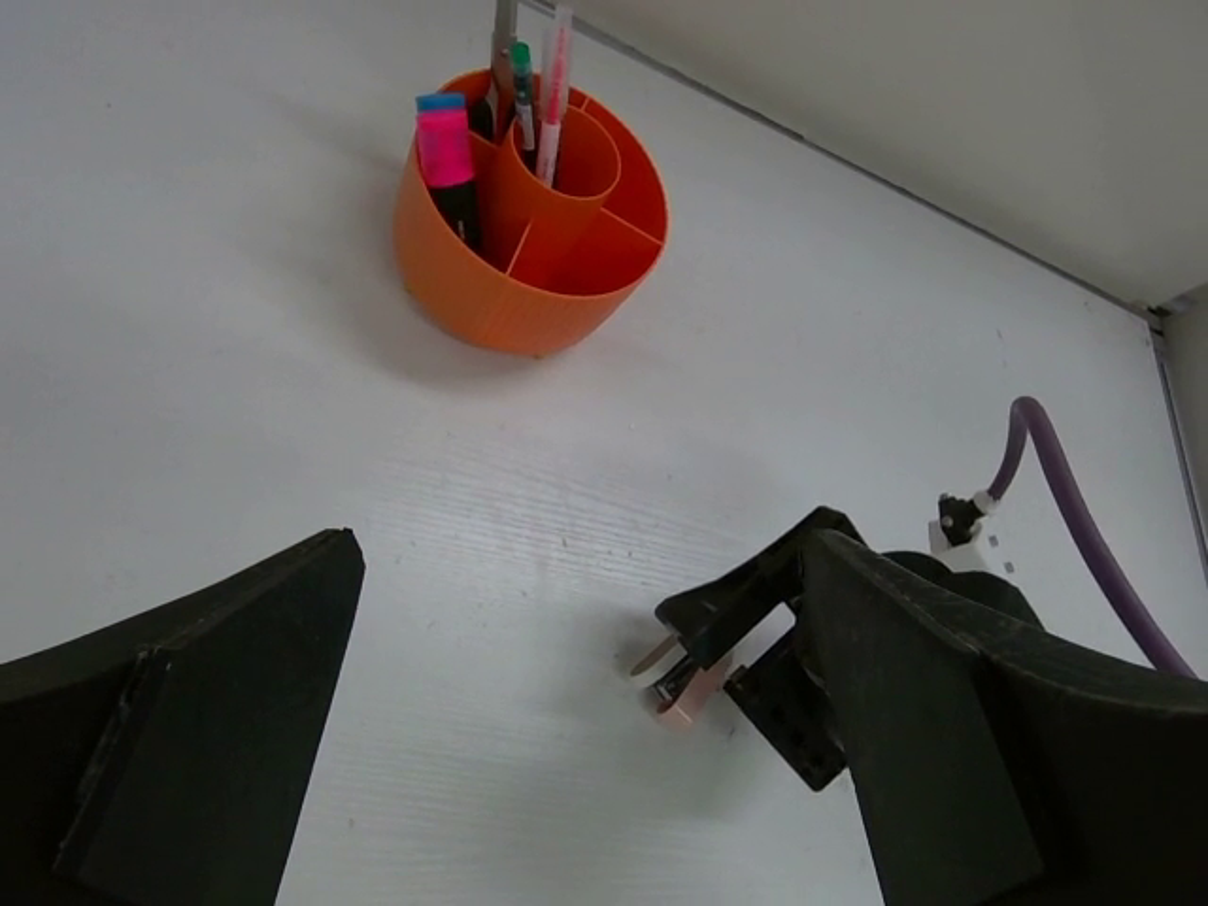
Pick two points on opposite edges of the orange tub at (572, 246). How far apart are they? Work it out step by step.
Real size ≈ 15.8 cm
Opposite edges: (403, 274), (663, 188)
Apparent size = √((663 − 403)² + (274 − 188)²) = 274 px
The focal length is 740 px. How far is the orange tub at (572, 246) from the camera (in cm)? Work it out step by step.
Depth = focal length × real size ÷ apparent size = 740 × 15.8 ÷ 274 = 42.7 cm
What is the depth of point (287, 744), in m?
0.117
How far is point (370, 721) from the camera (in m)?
0.365
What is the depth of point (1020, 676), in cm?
7.4
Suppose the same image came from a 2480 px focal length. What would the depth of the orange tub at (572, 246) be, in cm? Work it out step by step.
Depth = focal length × real size ÷ apparent size = 2480 × 15.8 ÷ 274 = 143.0 cm
